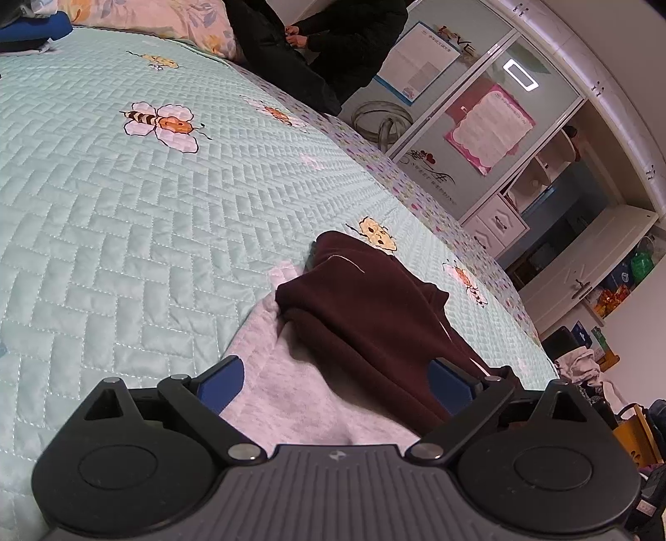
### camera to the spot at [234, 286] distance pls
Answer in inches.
7.9 in.

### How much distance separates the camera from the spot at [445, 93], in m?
1.843 m.

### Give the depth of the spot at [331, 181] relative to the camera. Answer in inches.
19.9 in.

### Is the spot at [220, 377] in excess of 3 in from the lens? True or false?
True.

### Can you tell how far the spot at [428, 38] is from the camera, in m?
1.674 m.

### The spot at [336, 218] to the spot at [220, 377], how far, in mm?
316 mm.

